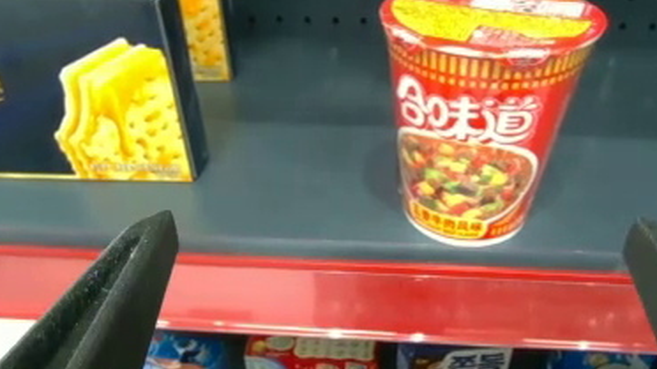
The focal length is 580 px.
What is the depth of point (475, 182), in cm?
26.3
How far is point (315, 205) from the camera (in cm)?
31.1
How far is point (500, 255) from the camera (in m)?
0.28
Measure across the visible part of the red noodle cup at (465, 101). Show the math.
Real size ≈ 7.7 cm
Edge pixels: (393, 71), (554, 138)
Size in pixels = √((554 − 393)² + (138 − 71)²) = 174 px
